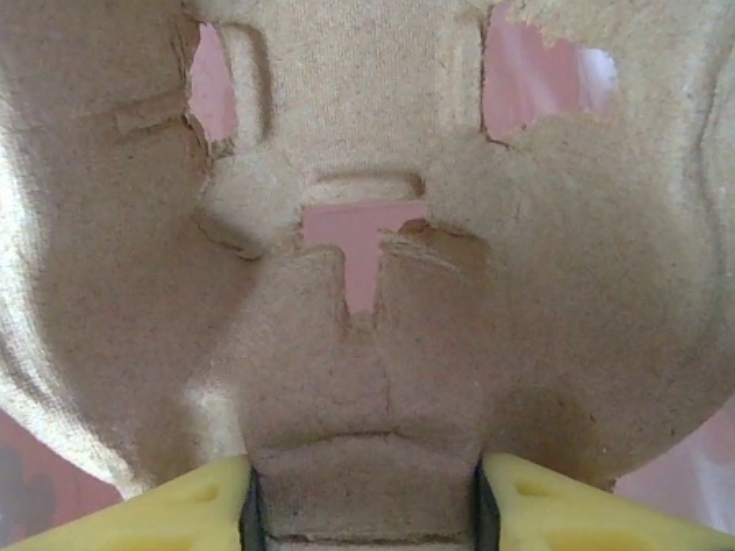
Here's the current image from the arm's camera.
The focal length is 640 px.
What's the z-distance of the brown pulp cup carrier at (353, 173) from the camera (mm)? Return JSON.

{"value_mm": 94}

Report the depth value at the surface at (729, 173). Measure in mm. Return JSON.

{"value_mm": 75}

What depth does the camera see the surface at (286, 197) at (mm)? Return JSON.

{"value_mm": 95}

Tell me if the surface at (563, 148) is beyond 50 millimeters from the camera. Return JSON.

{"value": true}

